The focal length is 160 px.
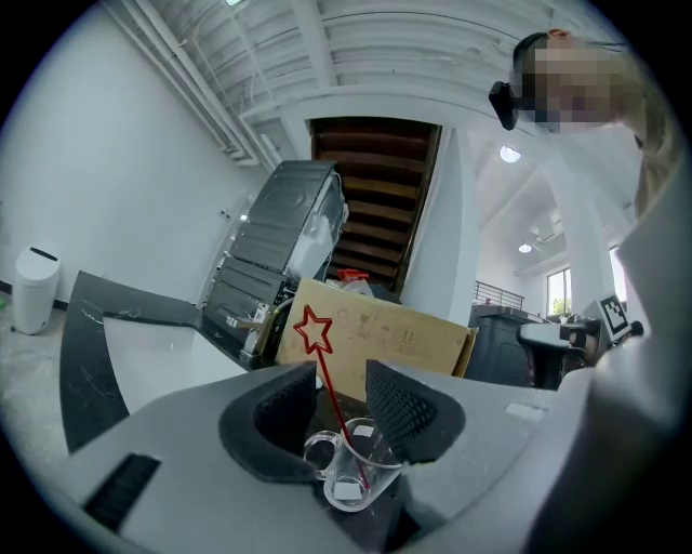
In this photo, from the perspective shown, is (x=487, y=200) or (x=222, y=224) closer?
(x=222, y=224)

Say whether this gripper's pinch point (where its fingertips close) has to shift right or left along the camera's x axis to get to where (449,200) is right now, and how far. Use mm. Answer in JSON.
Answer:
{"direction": "right", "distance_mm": 697}

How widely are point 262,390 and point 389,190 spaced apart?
1861 mm

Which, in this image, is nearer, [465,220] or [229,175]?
[465,220]

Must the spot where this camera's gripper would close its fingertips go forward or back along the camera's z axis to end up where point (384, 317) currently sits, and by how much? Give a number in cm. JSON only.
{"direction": "forward", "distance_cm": 30.0}

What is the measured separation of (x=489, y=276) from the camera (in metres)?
5.481

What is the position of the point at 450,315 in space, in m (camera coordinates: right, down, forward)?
(0.428, 0.150, 0.592)

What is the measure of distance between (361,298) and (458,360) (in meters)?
0.331

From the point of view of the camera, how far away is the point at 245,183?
2.188 metres

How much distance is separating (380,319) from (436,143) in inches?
64.31

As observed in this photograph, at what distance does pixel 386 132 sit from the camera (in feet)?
3.999

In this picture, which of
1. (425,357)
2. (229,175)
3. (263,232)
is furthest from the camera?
(229,175)

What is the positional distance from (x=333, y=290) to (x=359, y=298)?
7.8cm

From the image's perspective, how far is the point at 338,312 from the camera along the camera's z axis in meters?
0.442

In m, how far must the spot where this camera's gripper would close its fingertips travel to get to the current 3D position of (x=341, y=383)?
0.383

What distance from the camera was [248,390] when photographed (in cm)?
6.4

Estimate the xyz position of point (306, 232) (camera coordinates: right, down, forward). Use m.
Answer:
(-0.229, -0.275, 0.922)

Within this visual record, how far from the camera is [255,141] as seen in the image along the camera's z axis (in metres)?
1.469

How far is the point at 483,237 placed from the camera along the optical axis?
14.663 ft

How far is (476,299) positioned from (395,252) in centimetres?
598.4

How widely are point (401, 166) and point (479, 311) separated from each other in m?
1.445

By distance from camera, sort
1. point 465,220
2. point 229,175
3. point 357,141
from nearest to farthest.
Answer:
point 465,220, point 357,141, point 229,175

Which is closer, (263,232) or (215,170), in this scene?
(263,232)

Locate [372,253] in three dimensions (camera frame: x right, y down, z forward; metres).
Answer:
(0.357, -0.333, 2.130)

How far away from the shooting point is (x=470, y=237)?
0.649 m

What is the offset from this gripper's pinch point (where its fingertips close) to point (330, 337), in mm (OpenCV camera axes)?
(-50, 108, 326)

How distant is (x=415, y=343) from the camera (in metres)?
0.383
